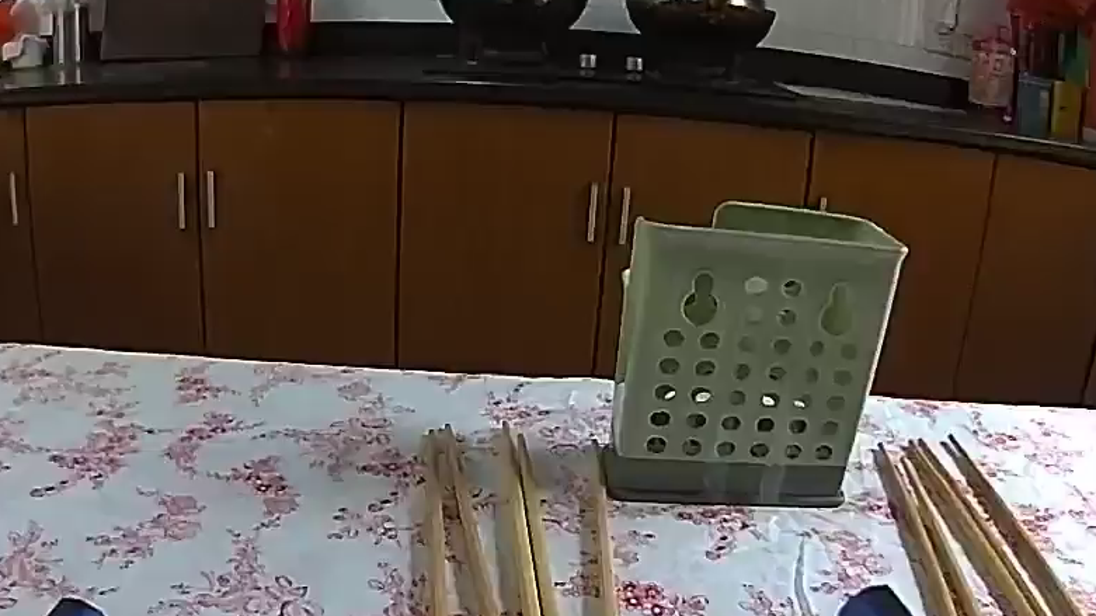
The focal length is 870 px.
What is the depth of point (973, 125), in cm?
157.3
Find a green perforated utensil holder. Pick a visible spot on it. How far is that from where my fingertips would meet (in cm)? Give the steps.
Where the fingertips would meet: at (475, 579), depth ≈ 13.1 cm
Green perforated utensil holder: at (747, 355), depth ≈ 39.7 cm
Forward = object depth - fingertip depth = 39.7 - 13.1 = 26.6 cm
Right of the fingertips ≈ 12.8 cm
Down from the fingertips ≈ -3.4 cm
Distance = sqrt(forward^2 + right^2 + down^2) = sqrt(26.6^2 + 12.8^2 + (-3.4)^2) = 29.7 cm
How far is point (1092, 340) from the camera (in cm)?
159.0
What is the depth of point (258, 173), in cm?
151.9
